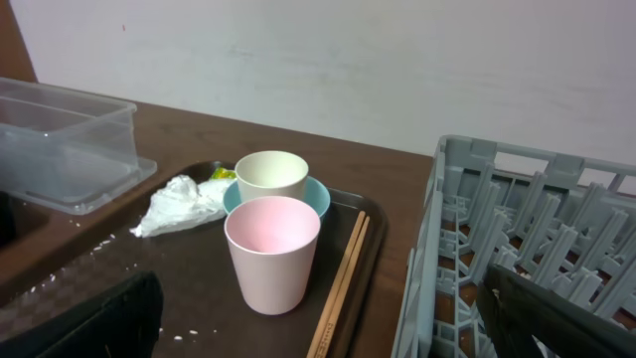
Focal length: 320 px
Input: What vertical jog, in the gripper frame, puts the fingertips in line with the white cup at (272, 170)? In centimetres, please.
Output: 7.0 down
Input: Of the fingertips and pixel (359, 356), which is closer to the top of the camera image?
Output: the fingertips
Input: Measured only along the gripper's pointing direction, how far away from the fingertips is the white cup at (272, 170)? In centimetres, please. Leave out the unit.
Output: 25.6
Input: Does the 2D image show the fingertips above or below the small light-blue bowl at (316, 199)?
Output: below
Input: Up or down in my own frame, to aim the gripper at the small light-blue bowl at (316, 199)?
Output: down
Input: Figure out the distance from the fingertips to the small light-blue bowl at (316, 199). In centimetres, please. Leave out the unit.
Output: 27.9
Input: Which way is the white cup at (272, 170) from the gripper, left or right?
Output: left
